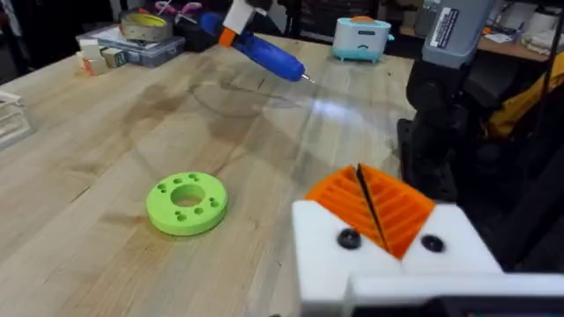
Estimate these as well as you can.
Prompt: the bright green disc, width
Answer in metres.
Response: That'd be about 0.085 m.

